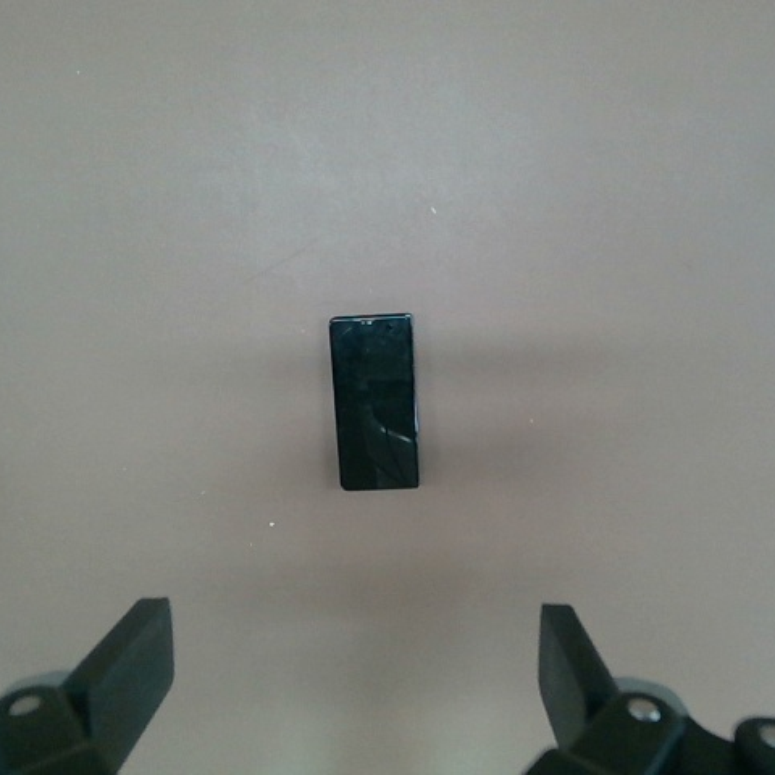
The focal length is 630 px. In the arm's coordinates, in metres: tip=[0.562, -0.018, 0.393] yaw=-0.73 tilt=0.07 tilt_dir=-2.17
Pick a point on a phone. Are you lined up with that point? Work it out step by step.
Phone: pixel (372, 346)
Where the gripper would land: (381, 376)
Error right in the picture: about -0.008 m
Error up in the picture: about 0.026 m
Picture right, in the arm's axes = (cos(yaw), sin(yaw)) = (cos(-0.73), sin(-0.73)) = (0.745, -0.667)
Picture up, in the arm's axes = (-sin(yaw), cos(yaw)) = (0.667, 0.745)
Move = error right * picture right + error up * picture up = -0.008 * (0.745, -0.667) + 0.026 * (0.667, 0.745) = (0.011, 0.025) m
Goal = tip + move = (0.562, -0.018) + (0.011, 0.025) = (0.573, 0.007) m
Length of the move = sqrt(0.011^2 + 0.025^2) = 0.027 m
Lined up (within 0.02 m)? 0.027 >= 0.02, so no
